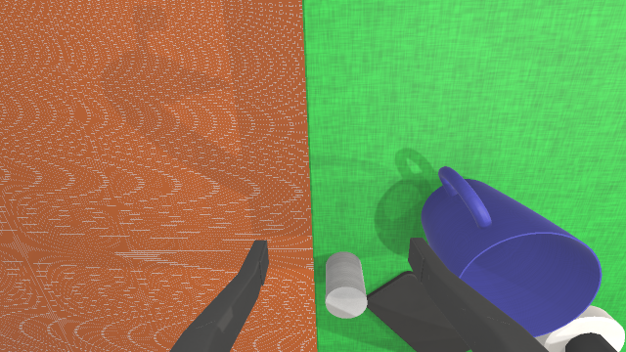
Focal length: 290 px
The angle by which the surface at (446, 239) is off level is 86°.
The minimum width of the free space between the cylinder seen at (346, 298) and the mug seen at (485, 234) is 7.5 centimetres.
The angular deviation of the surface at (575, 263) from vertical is 3°.
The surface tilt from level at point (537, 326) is 88°.
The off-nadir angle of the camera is 22°.
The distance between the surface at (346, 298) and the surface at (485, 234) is 14.8 centimetres.
